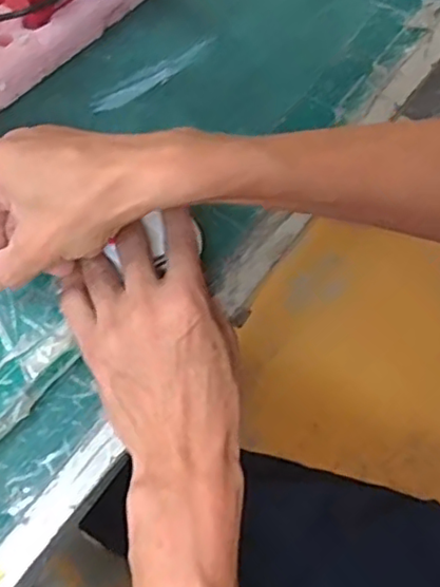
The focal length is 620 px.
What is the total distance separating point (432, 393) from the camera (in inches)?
42.62

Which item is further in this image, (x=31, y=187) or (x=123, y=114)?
(x=123, y=114)

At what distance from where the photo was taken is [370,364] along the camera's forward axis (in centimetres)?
111.0

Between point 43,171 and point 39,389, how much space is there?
0.138 meters

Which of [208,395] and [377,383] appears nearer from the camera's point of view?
[208,395]

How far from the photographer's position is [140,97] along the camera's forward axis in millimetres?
486

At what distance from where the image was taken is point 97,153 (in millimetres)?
310

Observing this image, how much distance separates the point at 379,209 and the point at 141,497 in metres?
0.191

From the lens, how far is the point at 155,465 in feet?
1.106

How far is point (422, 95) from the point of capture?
1.496 m

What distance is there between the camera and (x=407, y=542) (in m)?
0.518

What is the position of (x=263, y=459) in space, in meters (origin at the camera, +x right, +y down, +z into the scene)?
(0.037, 0.140, 0.570)

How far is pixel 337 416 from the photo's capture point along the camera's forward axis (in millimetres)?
1107

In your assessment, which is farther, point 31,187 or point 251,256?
point 251,256

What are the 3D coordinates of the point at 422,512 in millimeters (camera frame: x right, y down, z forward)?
(165, 174, 546)

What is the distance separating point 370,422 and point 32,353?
825mm

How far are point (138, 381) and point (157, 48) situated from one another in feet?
1.025

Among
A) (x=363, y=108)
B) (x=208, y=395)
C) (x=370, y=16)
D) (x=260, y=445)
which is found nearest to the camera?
(x=208, y=395)

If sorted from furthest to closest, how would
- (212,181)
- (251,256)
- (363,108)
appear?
(363,108), (251,256), (212,181)

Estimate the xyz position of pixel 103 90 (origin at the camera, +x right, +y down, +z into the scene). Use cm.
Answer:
(-9.6, -16.7, 49.3)

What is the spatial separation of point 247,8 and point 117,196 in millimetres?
304

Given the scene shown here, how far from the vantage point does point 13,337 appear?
386mm

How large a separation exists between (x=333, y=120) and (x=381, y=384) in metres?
0.718
